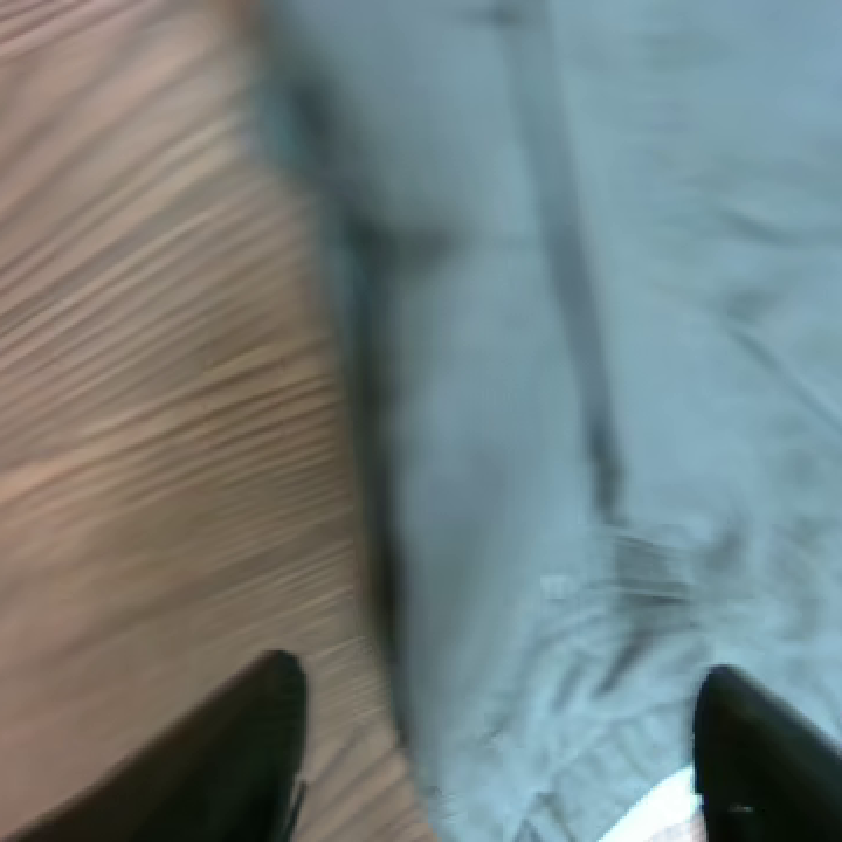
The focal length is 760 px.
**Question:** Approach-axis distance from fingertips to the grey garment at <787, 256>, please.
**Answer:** That'd be 23.0 centimetres.

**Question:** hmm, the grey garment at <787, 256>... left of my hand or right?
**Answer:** Right, I think.

